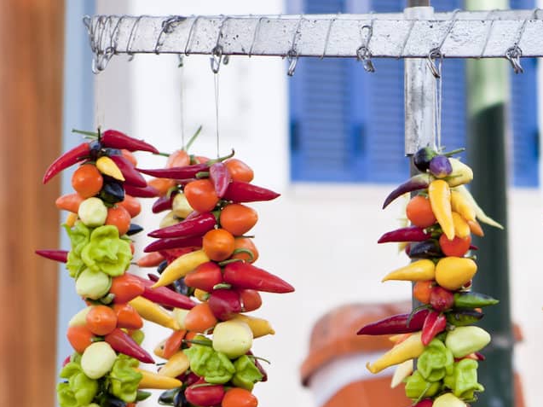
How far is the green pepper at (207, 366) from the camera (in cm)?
393.7
